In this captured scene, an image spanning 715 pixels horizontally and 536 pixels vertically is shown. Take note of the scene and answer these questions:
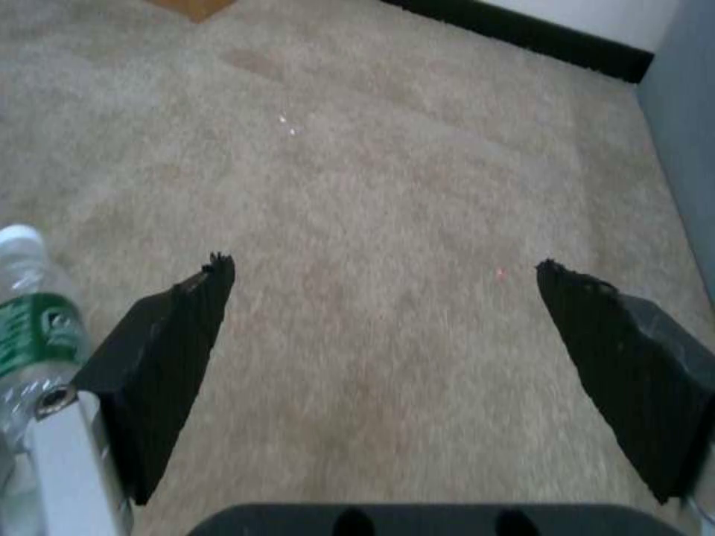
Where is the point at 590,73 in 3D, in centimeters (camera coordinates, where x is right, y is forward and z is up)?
(46.1, 71.9, 29.4)

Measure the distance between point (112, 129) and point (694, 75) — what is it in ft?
2.60

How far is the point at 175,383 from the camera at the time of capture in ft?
0.30

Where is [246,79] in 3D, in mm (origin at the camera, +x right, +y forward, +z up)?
(-171, 543, 215)

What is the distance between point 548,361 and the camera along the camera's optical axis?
0.32m

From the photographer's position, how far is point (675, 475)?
7.6 centimetres

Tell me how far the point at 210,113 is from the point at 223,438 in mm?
350

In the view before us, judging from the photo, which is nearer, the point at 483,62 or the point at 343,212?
the point at 343,212

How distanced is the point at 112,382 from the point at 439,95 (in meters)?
0.59

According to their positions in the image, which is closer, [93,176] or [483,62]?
[93,176]

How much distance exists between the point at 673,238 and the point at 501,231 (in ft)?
0.75

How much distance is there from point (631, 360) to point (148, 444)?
0.11m

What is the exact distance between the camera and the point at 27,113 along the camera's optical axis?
0.43m

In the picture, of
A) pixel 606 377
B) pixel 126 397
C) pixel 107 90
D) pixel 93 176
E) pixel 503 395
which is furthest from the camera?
pixel 107 90

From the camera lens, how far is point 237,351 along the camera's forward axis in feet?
0.94

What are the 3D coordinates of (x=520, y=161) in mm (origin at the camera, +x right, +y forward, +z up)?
(224, 503, 112)

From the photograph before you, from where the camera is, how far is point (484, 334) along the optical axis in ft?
1.07

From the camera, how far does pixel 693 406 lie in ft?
0.24

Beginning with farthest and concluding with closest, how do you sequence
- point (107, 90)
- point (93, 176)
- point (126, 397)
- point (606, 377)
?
point (107, 90)
point (93, 176)
point (606, 377)
point (126, 397)

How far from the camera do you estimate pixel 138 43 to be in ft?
1.88

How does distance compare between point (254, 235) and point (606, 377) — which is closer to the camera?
point (606, 377)

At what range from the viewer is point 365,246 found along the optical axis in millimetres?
372

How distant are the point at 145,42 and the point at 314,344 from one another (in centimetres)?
52.0
